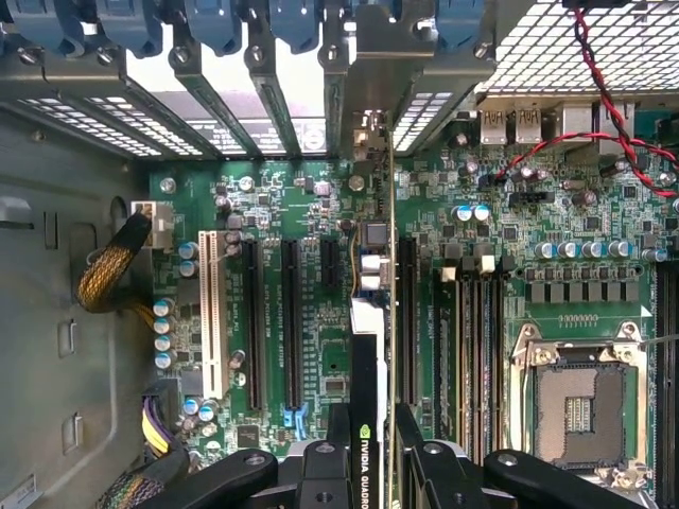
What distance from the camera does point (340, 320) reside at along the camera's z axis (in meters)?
0.226

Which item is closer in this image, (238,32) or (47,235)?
(238,32)

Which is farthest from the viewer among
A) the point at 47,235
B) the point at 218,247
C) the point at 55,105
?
the point at 218,247

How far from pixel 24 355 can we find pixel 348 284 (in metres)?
0.142

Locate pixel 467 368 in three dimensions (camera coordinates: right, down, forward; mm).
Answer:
(69, 59, 224)

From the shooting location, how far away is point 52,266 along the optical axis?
0.510 ft

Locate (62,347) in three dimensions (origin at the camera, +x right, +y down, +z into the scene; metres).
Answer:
(-0.107, 0.034, 0.160)

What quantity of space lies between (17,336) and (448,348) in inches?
7.44

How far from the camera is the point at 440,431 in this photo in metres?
0.226

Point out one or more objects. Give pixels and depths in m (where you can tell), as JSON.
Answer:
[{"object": "motherboard", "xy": [530, 212], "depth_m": 0.226}, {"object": "blue retainers", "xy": [212, 22], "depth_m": 0.100}, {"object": "empty CPU socket", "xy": [577, 409], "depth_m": 0.228}, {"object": "gpu", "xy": [364, 371]}]

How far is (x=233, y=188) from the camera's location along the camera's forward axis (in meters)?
0.222

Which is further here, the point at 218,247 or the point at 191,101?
the point at 218,247

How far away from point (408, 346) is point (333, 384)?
4.6 centimetres

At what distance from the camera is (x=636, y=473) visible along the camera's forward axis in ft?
0.753

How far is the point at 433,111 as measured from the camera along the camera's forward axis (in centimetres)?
14.8

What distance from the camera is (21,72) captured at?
11.0 cm

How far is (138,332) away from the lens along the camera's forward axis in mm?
220

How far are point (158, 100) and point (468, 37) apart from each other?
3.76 inches
